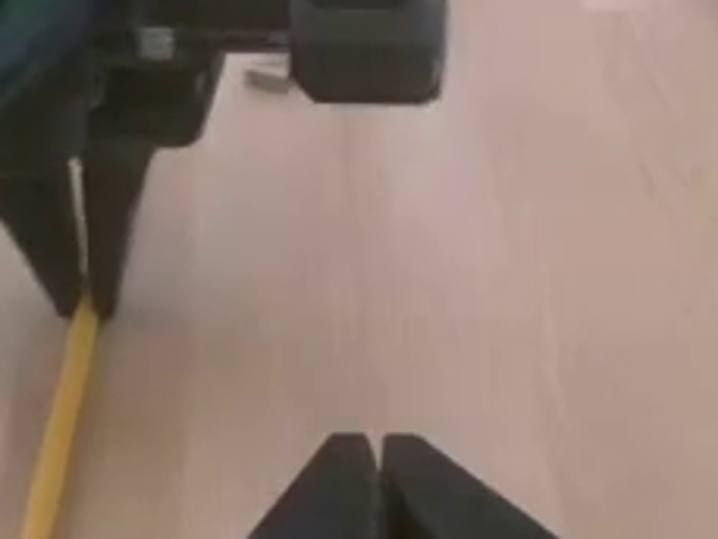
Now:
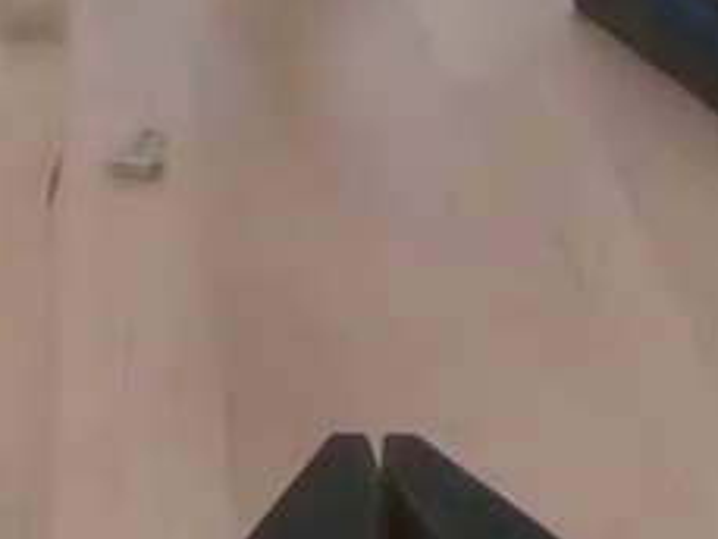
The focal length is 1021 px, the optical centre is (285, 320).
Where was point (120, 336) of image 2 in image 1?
[254, 244]
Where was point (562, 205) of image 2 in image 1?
[704, 146]
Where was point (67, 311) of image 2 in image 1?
[201, 216]
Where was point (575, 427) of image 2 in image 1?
[711, 367]
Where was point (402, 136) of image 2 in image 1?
[541, 67]
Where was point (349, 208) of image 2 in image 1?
[485, 134]
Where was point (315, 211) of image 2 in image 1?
[450, 135]
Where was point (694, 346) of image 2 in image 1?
out of view
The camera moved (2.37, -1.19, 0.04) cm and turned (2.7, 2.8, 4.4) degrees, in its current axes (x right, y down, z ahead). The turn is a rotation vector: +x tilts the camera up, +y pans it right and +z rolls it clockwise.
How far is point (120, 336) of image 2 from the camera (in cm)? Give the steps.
Same point in image 1: (254, 244)
Lens distortion: small
Corrected for the turn = (254, 244) rotated by (-2.7, -2.8, -4.4) degrees = (200, 297)
Disparity in x = 200 - 120 = 80 px
Pixels from centre = 200 - 285 = -85 px
Depth = (focal length * move right - pixels from centre * move ahead) / disparity = (1021 * 2.37 - (-85) * 0.04) / 80 = (2419.77 - (-3.4)) / 80 = 2423.17 / 80 = 30.3 cm
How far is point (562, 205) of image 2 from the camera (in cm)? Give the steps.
Same point in image 1: (704, 146)
Lens distortion: small
Corrected for the turn = (704, 146) rotated by (-2.7, -2.8, -4.4) degrees = (632, 169)
Disparity in x = 632 - 562 = 70 px
Pixels from centre = 632 - 285 = 347 px
Depth = (focal length * move right - pixels from centre * move ahead) / disparity = (1021 * 2.37 - 347 * 0.04) / 70 = (2419.77 - 13.88) / 70 = 2405.89 / 70 = 34.4 cm
